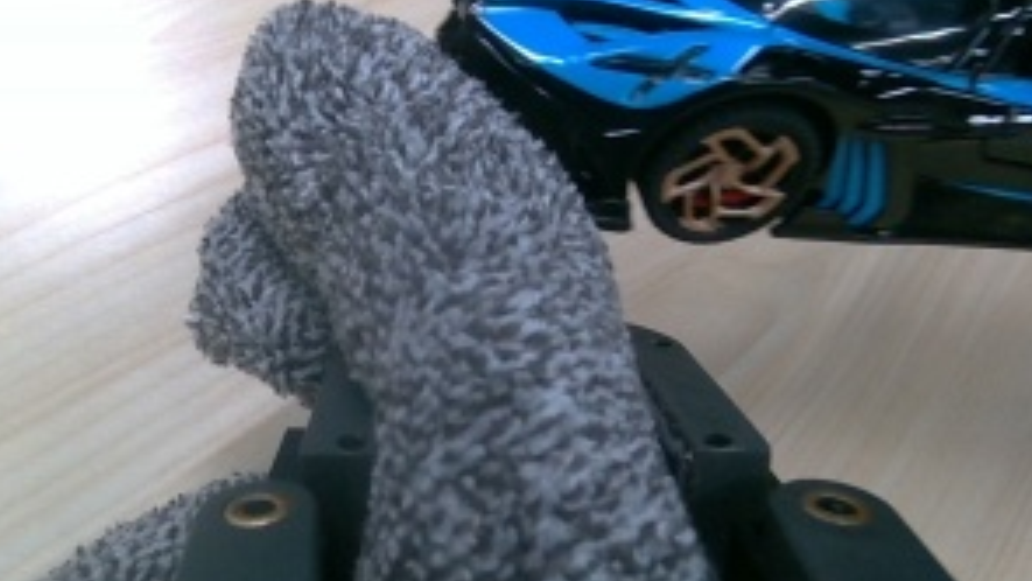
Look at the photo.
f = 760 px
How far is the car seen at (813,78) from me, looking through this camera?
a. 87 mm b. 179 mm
a.
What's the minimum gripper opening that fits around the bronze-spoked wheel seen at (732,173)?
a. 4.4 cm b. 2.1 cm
b.
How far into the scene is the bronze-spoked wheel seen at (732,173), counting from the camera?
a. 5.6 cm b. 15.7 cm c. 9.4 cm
c.
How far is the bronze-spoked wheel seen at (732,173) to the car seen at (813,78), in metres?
0.013 m
